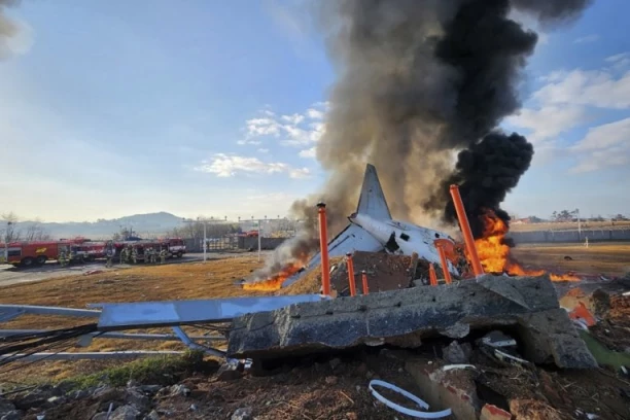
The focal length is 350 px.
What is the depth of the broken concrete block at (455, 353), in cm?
280.7
